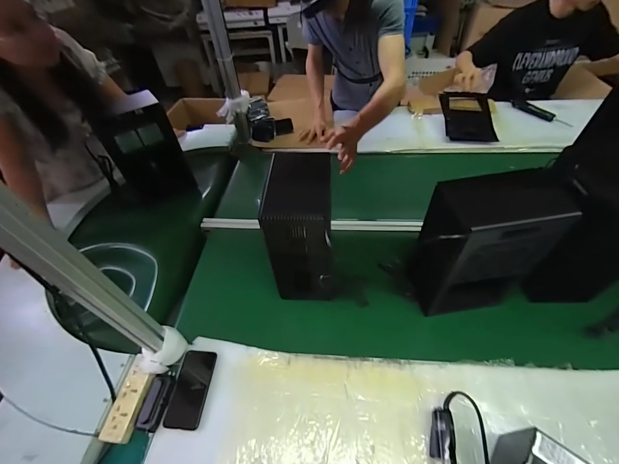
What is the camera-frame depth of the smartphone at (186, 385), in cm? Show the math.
Edge pixels: (200, 351), (179, 429)
Real size parallel to the image plane ≈ 18.2 cm
Size in the image = √((200 − 179)² + (429 − 351)²) = 81 px
Focal length ≈ 290 px
Distance from the camera = focal length × real size ÷ size in the image = 290 × 18.2 ÷ 81 = 65.2 cm
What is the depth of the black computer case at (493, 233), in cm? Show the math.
Edge pixels: (425, 216), (581, 216)
Real size parallel to the image plane ≈ 35.2 cm
Size in the image = 581 − 425 = 156 px
Distance from the camera = focal length × real size ÷ size in the image = 290 × 35.2 ÷ 156 = 65.4 cm
